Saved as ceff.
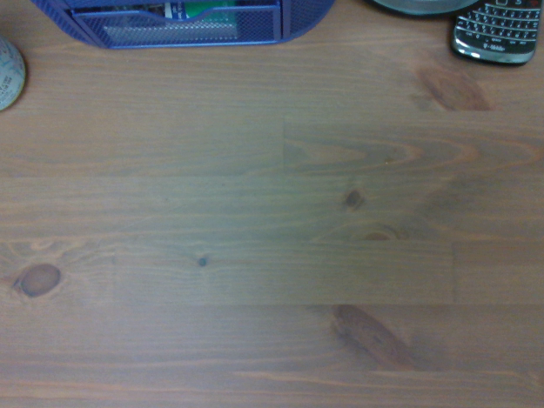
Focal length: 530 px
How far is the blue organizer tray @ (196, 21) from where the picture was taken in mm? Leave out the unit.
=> 352
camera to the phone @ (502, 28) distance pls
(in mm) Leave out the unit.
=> 368
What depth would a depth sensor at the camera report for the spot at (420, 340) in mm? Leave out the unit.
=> 365
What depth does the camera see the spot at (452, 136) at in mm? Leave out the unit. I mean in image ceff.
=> 376
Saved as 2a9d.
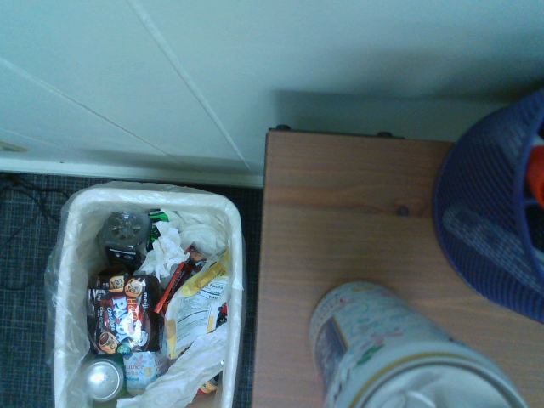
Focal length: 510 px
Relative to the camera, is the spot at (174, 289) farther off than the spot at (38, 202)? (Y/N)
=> N.
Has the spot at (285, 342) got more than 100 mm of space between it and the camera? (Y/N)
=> Y.
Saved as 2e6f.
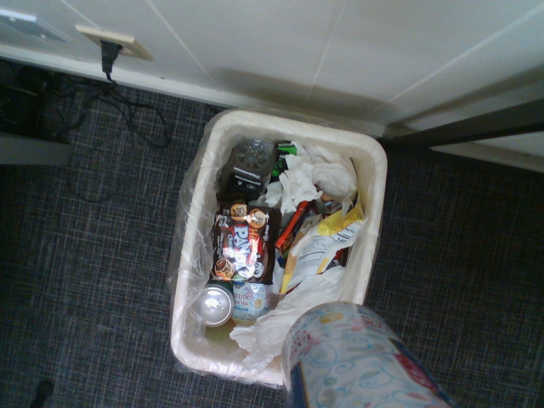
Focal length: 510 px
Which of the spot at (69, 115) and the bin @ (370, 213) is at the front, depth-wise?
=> bin @ (370, 213)
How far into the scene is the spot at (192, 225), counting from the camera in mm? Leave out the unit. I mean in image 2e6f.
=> 626
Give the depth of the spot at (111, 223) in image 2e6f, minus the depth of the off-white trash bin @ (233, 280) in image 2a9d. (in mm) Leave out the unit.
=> 414
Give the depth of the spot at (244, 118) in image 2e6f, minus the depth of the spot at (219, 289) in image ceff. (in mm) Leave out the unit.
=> 266
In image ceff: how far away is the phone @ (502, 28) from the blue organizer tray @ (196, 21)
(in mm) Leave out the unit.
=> 210
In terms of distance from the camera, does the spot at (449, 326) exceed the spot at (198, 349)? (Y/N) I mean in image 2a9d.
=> N.
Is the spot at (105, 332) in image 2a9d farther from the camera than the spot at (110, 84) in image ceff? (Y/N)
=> Y.
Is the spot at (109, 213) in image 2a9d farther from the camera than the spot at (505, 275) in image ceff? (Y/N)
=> Y.
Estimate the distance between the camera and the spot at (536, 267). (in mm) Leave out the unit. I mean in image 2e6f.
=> 1072
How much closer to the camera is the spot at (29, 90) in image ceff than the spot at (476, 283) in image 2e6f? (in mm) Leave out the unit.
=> 694
